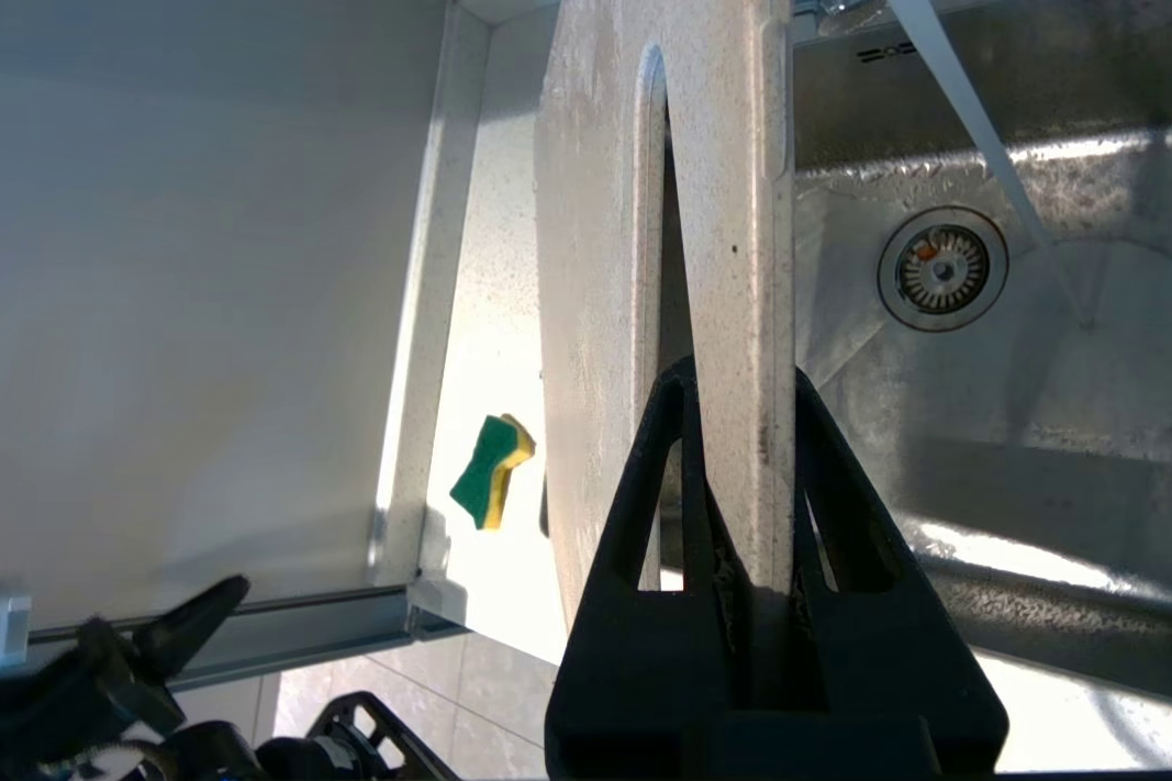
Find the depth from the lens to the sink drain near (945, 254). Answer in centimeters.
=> 66.6 cm
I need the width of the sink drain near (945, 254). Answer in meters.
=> 0.115 m
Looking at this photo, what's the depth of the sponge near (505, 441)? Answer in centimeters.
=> 64.9 cm
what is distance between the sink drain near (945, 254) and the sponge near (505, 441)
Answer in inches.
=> 17.7 in
